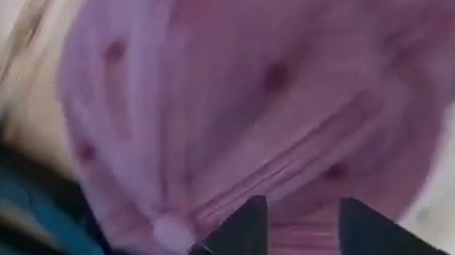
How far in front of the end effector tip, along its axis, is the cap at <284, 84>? around 1.7 inches
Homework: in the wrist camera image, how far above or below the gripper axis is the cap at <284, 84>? up 1.1 inches
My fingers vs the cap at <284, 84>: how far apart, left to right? left 0.3 inches
